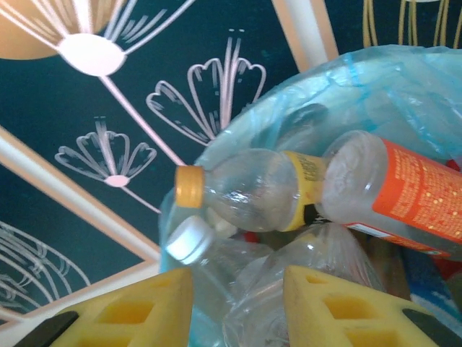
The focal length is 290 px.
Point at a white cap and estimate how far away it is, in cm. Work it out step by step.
Location: (191, 238)
Edges: (174, 257), (206, 222)
Span in pixels = sqrt((206 - 174)^2 + (257 - 222)^2) = 47 px
Actual span ≈ 3.0 cm
Distance = focal length * actual span / span in pixels = 290 * 3.0 / 47 = 18.5 cm
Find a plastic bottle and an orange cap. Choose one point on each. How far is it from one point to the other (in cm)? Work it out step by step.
Plastic bottle: at (217, 259), depth ≈ 19.2 cm
Orange cap: at (190, 177), depth ≈ 20.0 cm
Offset across the image ≈ 5.9 cm
Depth offset = 20.0 - 19.2 = 0.8 cm
Straight-line distance = sqrt(offset across the image^2 + depth offset^2) = sqrt(5.9^2 + 0.8^2) = 6.0 cm
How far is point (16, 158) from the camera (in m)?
0.334
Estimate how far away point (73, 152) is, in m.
0.337
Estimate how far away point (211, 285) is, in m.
0.181
